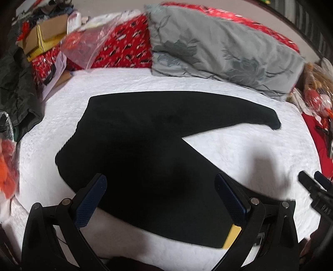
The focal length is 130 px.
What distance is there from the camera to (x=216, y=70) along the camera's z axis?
388 millimetres

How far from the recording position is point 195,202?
174mm

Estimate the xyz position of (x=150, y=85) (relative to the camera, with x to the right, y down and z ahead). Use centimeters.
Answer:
(-3.1, -15.3, 36.0)

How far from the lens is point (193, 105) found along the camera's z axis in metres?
0.276

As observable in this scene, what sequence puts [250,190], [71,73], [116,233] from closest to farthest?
[116,233] < [250,190] < [71,73]

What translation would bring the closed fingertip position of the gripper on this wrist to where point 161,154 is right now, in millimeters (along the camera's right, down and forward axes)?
(2, -6, 84)

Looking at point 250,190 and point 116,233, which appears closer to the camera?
point 116,233

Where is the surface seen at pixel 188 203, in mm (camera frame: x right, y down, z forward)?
(42, 102, 174)

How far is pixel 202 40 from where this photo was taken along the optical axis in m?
0.292

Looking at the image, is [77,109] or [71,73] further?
[71,73]

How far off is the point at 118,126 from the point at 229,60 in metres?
0.396

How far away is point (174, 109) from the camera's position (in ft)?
0.874

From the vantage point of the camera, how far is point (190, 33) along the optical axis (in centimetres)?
28.2

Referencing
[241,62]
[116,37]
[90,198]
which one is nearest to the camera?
[90,198]

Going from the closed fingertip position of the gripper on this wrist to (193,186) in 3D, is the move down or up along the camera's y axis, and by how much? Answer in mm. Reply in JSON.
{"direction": "down", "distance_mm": 43}

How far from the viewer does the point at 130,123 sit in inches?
9.92

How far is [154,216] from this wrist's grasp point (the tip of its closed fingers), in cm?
8.9

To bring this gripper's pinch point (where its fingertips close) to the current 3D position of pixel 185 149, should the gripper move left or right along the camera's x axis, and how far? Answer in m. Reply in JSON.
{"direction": "right", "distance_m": 0.042}

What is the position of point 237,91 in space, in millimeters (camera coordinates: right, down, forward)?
(263, -158, 367)

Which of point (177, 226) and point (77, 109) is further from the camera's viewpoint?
point (77, 109)

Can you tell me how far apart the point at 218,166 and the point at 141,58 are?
0.500m

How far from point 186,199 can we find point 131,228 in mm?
97

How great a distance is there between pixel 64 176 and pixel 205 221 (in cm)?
25.2

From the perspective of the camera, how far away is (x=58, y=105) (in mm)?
327

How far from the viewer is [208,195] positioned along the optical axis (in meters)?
0.179

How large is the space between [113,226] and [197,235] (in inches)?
5.16

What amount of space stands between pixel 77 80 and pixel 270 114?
27.99 inches
